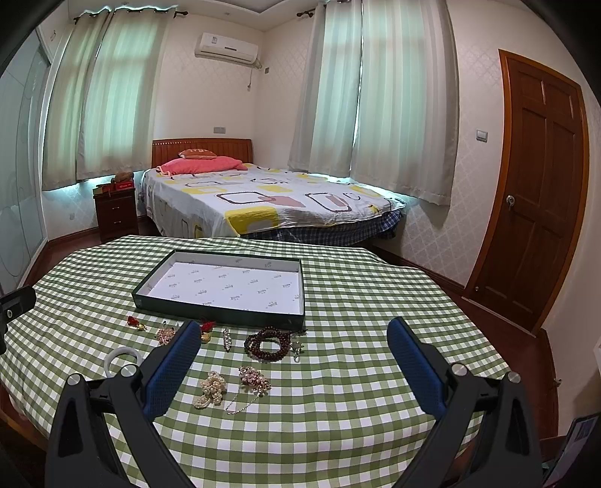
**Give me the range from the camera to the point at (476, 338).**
About 36 cm

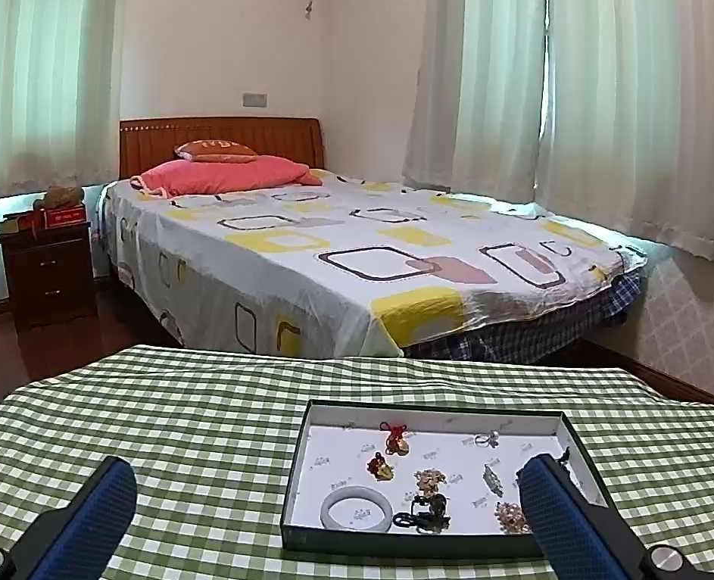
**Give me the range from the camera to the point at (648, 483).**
About 46 cm

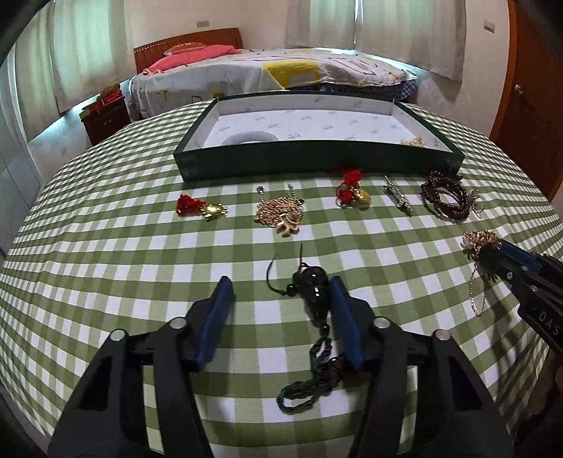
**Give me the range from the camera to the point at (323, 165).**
About 20 cm

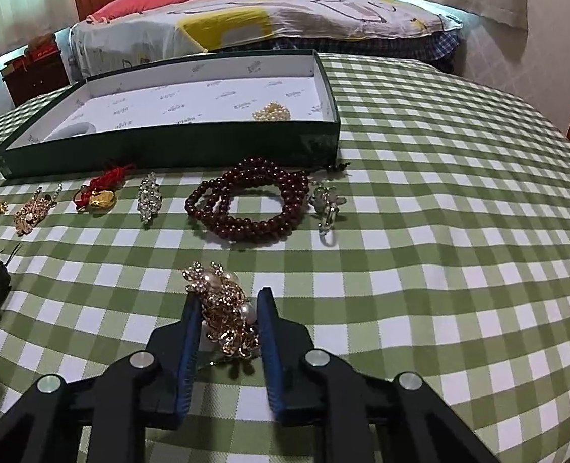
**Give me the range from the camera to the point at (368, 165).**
About 22 cm

